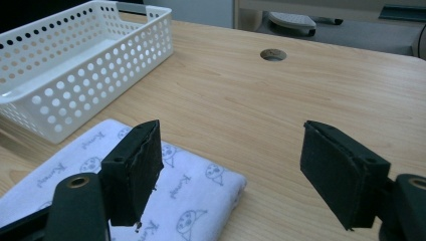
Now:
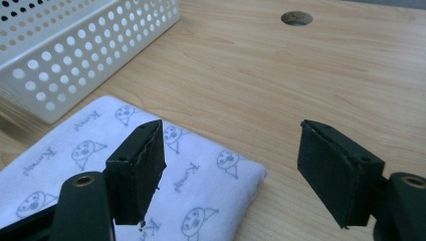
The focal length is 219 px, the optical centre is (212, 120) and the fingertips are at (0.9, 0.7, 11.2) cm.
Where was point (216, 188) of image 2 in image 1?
[205, 194]
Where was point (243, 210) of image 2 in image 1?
[227, 211]
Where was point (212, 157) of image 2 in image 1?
[202, 169]
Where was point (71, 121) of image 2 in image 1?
[80, 140]
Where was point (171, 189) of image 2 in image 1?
[167, 196]
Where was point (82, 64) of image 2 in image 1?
[89, 92]
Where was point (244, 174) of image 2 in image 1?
[228, 182]
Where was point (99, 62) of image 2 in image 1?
[103, 90]
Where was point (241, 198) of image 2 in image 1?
[225, 200]
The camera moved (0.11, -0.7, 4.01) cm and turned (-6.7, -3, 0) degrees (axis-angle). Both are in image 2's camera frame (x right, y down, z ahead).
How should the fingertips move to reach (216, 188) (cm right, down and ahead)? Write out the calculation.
Match in image 1: (205, 194)
Lens distortion: small
With the camera's turn undone = (205, 194) rotated by (6.7, 3, 0) degrees = (217, 166)
Shift in y = 166 - 188 = -22 px
Pixels from centre = 166 - 120 = 46 px
Depth = (focal length * move down - pixels from centre * move ahead) / shift = (219 * (-0.7) - 46 * 4.01) / (-22) = (-153.3 - 184.46) / (-22) = -337.76 / (-22) = 15.4 cm
Right of the camera = (x - centre x) * depth / focal length = (216 - 212) * 15.4 / 219 = 0.3 cm
Down from the camera = (y - centre y) * depth / focal length = (188 - 120) * 15.4 / 219 = 4.8 cm
Offset = (right, down, depth) - fingertips = (0.3, 4.8, 15.4) - (0.9, 0.7, 11.2) = (-0.6, 4.1, 4.2) cm
Between the fingers? no
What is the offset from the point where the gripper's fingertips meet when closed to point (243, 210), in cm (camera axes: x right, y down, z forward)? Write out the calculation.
Match in image 1: (227, 211)
Lens distortion: small
With the camera's turn undone = (227, 211) rotated by (6.7, 3, 0) degrees = (238, 183)
Shift in y = 183 - 210 = -27 px
Pixels from centre = 183 - 120 = 63 px
Depth = (focal length * move down - pixels from centre * move ahead) / shift = (219 * (-0.7) - 63 * 4.01) / (-27) = (-153.3 - 252.63) / (-27) = -405.93 / (-27) = 15.0 cm
Right of the camera = (x - centre x) * depth / focal length = (243 - 212) * 15.0 / 219 = 2.1 cm
Down from the camera = (y - centre y) * depth / focal length = (210 - 120) * 15.0 / 219 = 6.2 cm
Offset = (right, down, depth) - fingertips = (2.1, 6.2, 15.0) - (0.9, 0.7, 11.2) = (1.2, 5.5, 3.8) cm
Between the fingers? no
